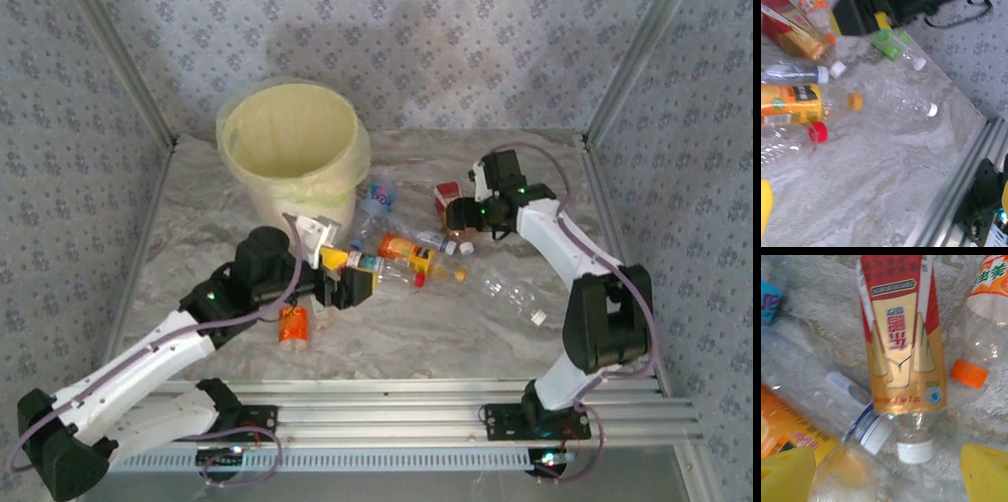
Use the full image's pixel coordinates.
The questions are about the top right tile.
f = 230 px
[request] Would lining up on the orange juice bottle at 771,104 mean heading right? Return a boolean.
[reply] False
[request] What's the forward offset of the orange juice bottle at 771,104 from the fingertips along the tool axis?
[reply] Approximately 20.0 centimetres
